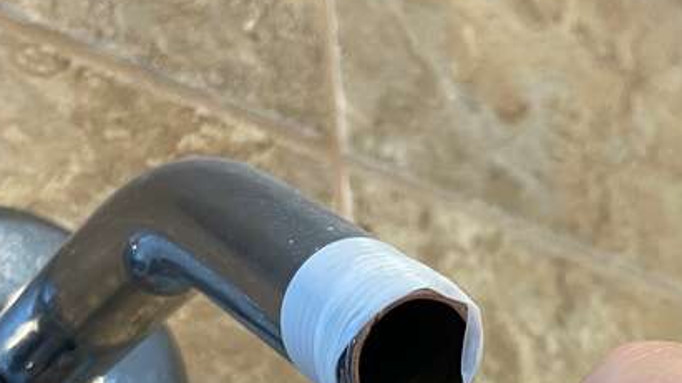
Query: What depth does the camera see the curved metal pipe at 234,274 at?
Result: 32.8 cm
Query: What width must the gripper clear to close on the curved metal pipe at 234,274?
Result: 2.1 cm
